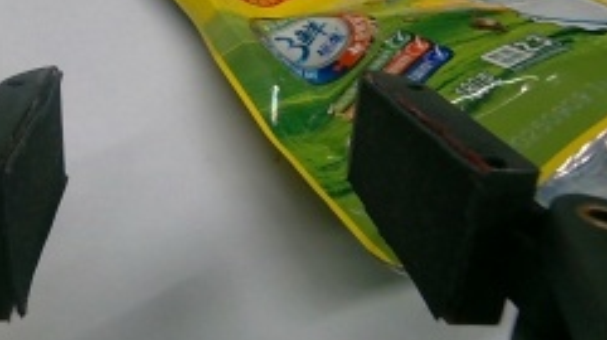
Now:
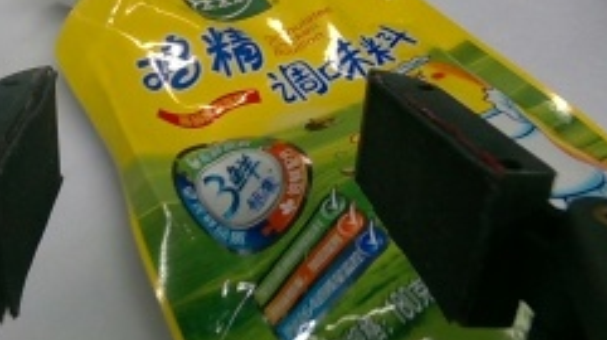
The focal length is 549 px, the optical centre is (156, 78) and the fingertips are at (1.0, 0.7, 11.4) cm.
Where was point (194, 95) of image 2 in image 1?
out of view
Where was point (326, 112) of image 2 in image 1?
out of view
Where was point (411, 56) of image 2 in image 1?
out of view
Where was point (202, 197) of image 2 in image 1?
[276, 47]
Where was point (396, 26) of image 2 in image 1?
out of view
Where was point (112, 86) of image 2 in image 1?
out of view
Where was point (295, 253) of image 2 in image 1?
[371, 71]
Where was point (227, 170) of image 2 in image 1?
[295, 33]
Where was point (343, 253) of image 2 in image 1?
[414, 64]
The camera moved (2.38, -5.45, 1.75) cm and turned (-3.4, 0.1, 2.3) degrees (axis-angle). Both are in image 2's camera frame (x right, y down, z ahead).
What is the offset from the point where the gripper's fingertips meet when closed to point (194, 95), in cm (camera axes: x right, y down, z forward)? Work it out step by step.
Match in image 1: out of view, so can't triangulate
Depth ≈ 18.5 cm
Right of the camera = (x - centre x) × depth / focal length = (194 - 156) × 18.5 / 549 = 1.3 cm
Down from the camera = (y - centre y) × depth / focal length = (95 - 78) × 18.5 / 549 = 0.6 cm
From the fingertips = (right, down, depth) - fingertips = (1.3, 0.6, 18.5) - (1.0, 0.7, 11.4) = (0.3, -0.1, 7.1) cm
Between the fingers? no
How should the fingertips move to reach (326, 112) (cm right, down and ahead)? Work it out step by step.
Match in image 1: out of view, so can't triangulate
Depth ≈ 17.7 cm
Right of the camera = (x - centre x) × depth / focal length = (326 - 156) × 17.7 / 549 = 5.5 cm
Down from the camera = (y - centre y) × depth / focal length = (112 - 78) × 17.7 / 549 = 1.1 cm
From the fingertips = (right, down, depth) - fingertips = (5.5, 1.1, 17.7) - (1.0, 0.7, 11.4) = (4.5, 0.4, 6.3) cm
Between the fingers? no
